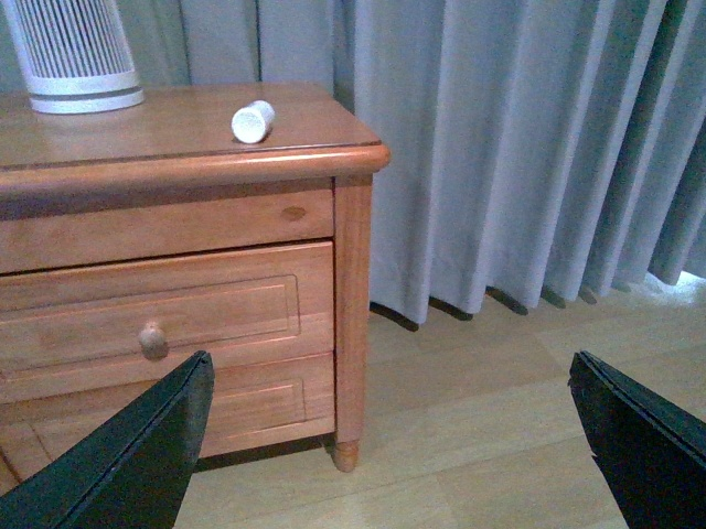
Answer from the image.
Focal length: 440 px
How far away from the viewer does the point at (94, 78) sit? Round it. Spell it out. fifty-one centimetres
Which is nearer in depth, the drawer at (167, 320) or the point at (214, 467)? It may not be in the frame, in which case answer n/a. the drawer at (167, 320)
